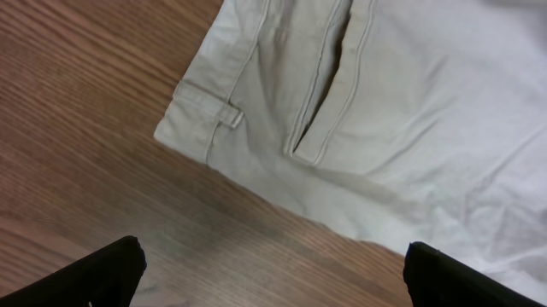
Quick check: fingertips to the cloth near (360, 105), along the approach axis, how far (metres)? 0.151 metres
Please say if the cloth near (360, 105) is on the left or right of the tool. right
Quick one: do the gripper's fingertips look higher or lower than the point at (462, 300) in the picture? higher
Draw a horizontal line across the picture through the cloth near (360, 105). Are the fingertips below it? yes
